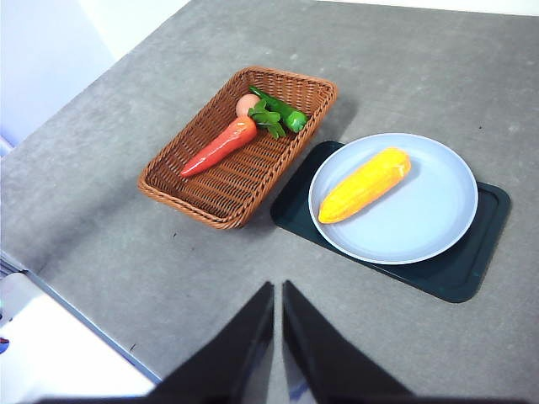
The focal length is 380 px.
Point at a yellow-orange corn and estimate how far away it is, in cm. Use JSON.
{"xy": [365, 185], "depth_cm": 46.1}
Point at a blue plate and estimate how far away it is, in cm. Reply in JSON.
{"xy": [429, 220], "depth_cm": 45.4}
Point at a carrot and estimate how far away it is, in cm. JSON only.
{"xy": [221, 144], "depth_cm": 57.0}
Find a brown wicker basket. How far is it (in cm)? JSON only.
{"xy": [202, 194], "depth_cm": 56.5}
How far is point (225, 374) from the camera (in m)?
0.071
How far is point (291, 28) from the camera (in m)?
0.801
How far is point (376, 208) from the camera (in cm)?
48.1
